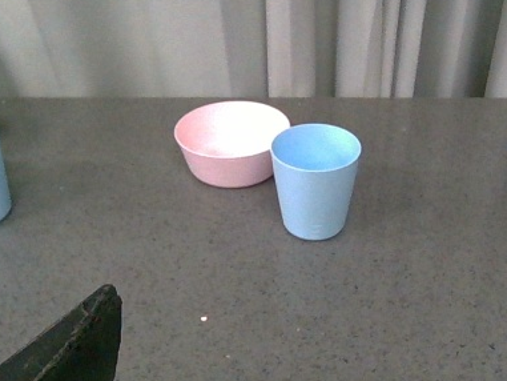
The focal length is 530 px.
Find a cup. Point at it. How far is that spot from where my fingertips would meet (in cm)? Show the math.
Where the fingertips would meet: at (336, 297), depth ≈ 10.0 cm
Cup: at (316, 155), depth ≈ 48.5 cm
Ahead = object depth - fingertip depth = 48.5 - 10.0 = 38.5 cm
Right of the fingertips ≈ 1.2 cm
Down from the fingertips ≈ -4.3 cm
Straight-line distance = sqrt(ahead^2 + right^2 + down^2) = sqrt(38.5^2 + 1.2^2 + (-4.3)^2) = 38.8 cm
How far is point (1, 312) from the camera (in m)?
0.399
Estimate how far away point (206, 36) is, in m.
0.679
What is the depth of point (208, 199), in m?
0.523
